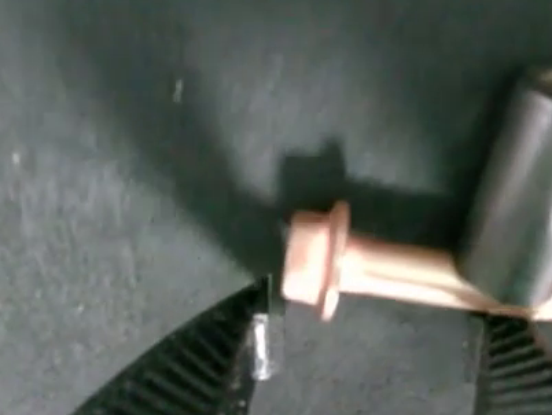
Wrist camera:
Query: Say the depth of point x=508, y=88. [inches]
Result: About 3.7 inches
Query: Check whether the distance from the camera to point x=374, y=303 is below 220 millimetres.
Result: Yes
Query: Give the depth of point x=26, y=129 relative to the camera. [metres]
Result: About 0.113 metres
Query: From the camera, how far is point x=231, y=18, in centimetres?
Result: About 9.5 centimetres
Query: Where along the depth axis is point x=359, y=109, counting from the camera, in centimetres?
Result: About 10.0 centimetres
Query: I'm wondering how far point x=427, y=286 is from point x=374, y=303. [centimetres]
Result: About 1.6 centimetres
